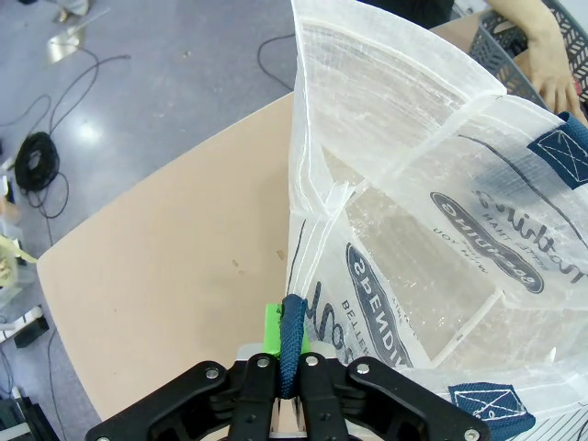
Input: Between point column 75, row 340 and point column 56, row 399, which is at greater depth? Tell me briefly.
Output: It's point column 56, row 399.
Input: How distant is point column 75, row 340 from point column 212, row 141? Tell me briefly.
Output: About 361mm apart.
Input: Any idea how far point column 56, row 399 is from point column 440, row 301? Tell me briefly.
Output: My estimate is 1923mm.
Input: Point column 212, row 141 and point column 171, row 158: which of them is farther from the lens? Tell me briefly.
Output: Point column 171, row 158, by depth.
